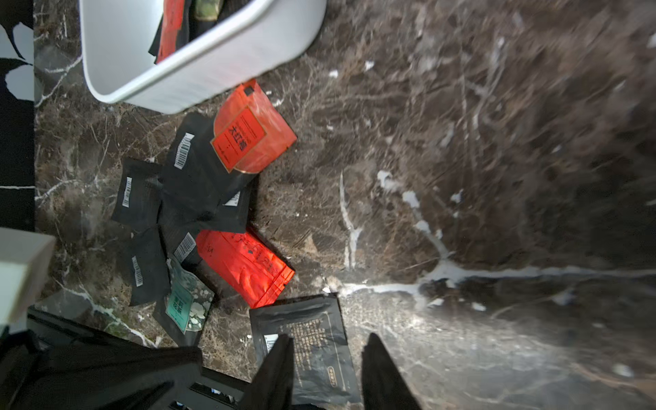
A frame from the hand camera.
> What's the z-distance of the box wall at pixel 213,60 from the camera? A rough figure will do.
About 17 cm
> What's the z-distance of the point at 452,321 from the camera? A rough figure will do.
About 15 cm
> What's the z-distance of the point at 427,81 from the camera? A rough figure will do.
About 16 cm
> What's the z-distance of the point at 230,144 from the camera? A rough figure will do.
About 21 cm
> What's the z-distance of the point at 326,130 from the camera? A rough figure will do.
About 19 cm
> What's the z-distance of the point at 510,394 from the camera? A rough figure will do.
About 14 cm
